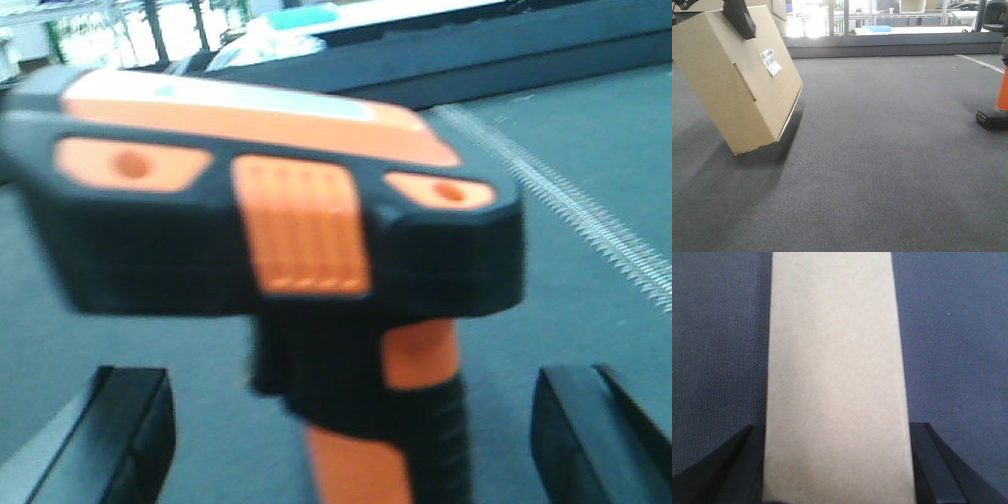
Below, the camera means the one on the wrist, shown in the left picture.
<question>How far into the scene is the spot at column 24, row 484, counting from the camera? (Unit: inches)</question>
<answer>3.5 inches or so.</answer>
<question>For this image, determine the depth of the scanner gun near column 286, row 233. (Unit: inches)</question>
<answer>I'd say 4.6 inches.</answer>
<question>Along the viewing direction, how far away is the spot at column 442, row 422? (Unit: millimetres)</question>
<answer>158 millimetres or so.</answer>
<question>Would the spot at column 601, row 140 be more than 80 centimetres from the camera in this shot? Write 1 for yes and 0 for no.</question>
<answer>0</answer>
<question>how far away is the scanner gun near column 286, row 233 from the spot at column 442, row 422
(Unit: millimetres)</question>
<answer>Straight line: 72 millimetres.</answer>
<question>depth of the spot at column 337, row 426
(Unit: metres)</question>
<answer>The depth is 0.155 metres.</answer>
